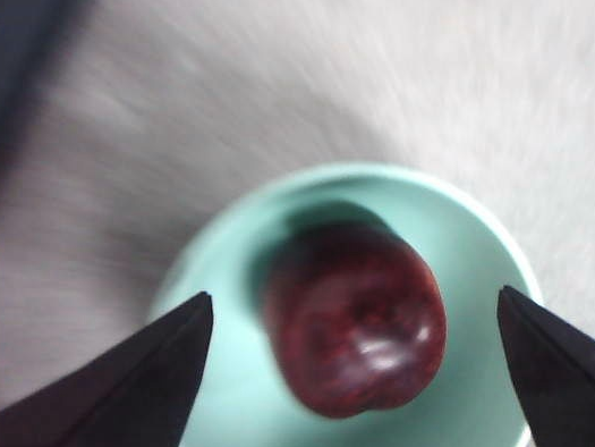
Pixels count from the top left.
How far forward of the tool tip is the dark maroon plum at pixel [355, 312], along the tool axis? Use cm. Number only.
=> 2.0
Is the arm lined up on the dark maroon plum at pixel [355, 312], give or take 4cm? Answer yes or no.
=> yes
